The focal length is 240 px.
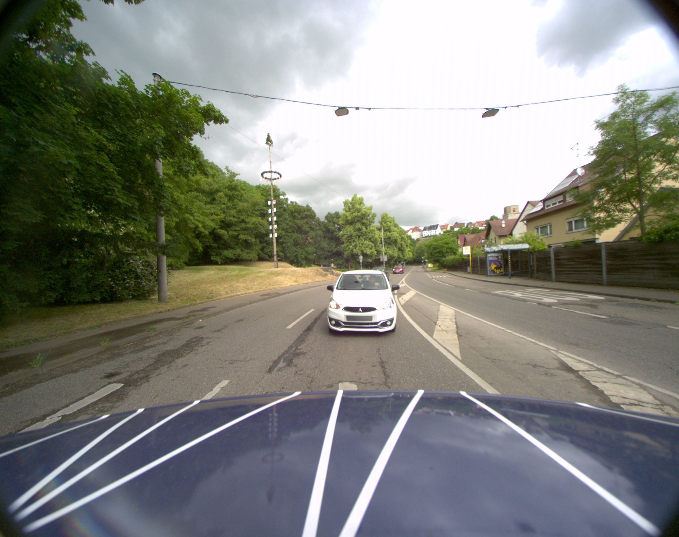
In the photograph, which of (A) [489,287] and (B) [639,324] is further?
(A) [489,287]

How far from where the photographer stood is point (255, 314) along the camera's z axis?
9021 millimetres

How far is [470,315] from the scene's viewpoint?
7960 mm

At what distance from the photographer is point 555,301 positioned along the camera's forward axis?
31.5ft

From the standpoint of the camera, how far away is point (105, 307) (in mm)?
9629

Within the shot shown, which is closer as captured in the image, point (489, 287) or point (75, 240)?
point (75, 240)

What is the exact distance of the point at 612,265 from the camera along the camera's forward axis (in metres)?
10.9

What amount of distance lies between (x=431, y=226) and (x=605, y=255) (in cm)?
2638

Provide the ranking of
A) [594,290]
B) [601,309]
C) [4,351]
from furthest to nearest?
[594,290], [601,309], [4,351]

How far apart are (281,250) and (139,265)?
37445 millimetres

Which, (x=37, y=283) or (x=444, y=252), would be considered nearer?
(x=37, y=283)

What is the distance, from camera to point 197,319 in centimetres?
803

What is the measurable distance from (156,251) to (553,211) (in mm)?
34732

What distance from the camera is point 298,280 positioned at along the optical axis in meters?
23.7

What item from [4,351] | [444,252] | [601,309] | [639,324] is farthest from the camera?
[444,252]

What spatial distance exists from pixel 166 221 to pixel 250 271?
19.7 meters

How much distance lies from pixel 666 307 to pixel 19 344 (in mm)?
17882

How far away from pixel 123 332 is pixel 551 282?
2082 cm

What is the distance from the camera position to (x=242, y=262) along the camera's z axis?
1656 inches

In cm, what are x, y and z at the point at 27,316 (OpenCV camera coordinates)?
(-864, 126, 657)

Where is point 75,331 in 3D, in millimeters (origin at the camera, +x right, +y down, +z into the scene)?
(-7369, 1669, 6611)

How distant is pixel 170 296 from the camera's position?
39.9 feet

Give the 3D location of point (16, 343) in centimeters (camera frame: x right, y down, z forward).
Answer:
(-771, 171, 567)
